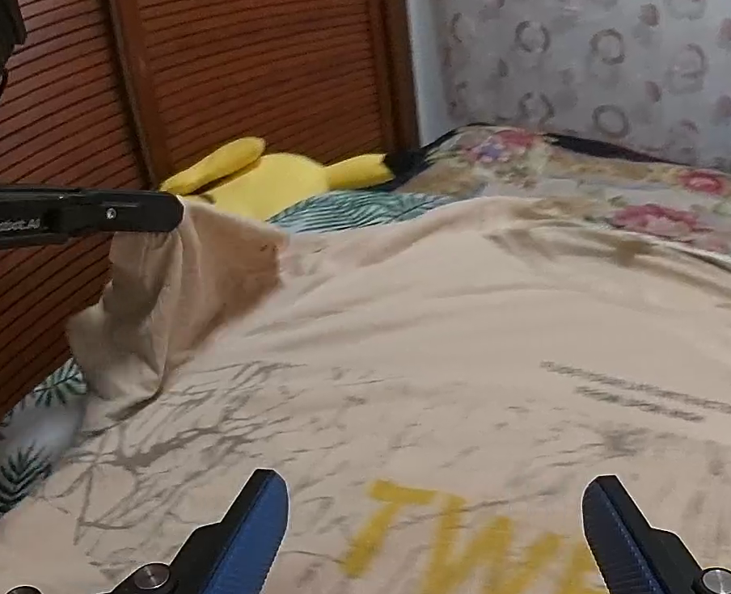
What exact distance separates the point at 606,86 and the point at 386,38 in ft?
3.43

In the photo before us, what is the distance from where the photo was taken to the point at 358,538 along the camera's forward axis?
0.17 m

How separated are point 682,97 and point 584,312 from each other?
185.9 cm

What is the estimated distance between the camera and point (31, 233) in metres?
0.15

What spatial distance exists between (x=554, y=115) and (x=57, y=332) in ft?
6.44

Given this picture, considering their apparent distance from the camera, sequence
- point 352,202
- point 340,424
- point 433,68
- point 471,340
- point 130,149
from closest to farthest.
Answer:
point 340,424
point 471,340
point 352,202
point 130,149
point 433,68

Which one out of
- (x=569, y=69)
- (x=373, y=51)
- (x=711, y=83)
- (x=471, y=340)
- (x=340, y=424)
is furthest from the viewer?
(x=569, y=69)

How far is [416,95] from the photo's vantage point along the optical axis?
225.0cm

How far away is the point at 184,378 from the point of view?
27.5 cm

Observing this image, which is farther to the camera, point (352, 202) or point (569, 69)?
point (569, 69)

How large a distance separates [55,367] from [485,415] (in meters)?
0.80

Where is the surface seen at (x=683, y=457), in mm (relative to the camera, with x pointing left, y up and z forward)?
(-132, -65, 169)

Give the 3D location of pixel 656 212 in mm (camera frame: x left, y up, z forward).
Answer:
(-636, 203, 962)

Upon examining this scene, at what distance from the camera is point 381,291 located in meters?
0.32

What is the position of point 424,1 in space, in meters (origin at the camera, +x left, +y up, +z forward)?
(-0.221, 1.355, 1.971)

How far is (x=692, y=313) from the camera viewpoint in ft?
0.79

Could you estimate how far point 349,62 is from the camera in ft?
3.79

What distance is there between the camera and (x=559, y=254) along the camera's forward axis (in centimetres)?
31.8

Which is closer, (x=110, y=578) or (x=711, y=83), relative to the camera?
(x=110, y=578)

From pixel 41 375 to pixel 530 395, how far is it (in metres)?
0.82

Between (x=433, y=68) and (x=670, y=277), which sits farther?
(x=433, y=68)

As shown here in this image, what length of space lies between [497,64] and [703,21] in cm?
91.1

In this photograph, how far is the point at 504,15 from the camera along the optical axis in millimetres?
1818
